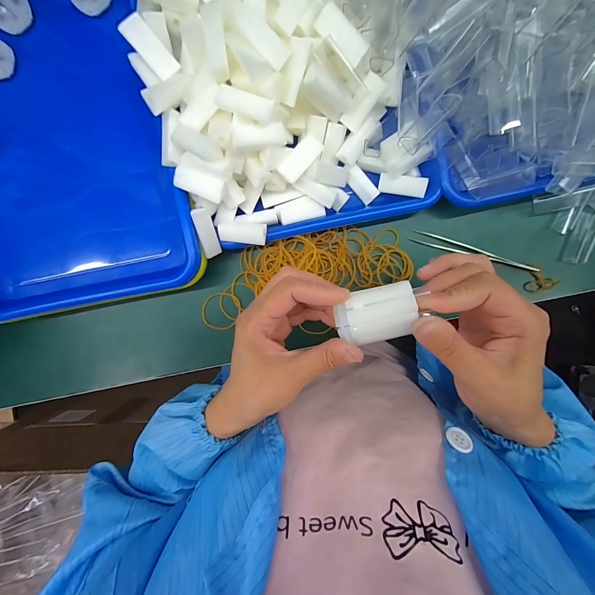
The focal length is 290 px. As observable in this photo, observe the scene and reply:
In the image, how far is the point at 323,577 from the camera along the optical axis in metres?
0.166

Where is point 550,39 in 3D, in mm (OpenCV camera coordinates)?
(182, -186, 208)

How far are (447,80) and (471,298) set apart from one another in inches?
7.94

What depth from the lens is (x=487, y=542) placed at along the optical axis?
0.166 meters

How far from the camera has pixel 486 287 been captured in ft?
0.569

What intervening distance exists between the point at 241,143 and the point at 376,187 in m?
0.138

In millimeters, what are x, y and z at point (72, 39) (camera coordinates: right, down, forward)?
(-239, -275, 312)

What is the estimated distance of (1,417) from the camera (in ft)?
2.140

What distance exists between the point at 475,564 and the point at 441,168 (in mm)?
300

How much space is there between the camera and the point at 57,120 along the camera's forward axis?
1.084 ft

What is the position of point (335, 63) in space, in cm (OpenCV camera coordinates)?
(3.3, -20.2, 25.1)

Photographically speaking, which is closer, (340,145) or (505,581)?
(505,581)

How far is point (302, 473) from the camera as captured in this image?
21.4 centimetres

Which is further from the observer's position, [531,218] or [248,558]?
[531,218]

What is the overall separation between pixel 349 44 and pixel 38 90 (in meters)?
0.333

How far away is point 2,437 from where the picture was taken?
54.2 cm

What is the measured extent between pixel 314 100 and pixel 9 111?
1.062ft

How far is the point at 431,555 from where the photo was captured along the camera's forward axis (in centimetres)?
16.7

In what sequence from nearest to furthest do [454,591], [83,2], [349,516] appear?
[454,591] < [349,516] < [83,2]

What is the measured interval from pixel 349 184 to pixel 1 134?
368 mm

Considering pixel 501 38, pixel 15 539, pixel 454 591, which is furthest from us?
pixel 15 539

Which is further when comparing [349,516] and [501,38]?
[501,38]

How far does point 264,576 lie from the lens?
0.522ft
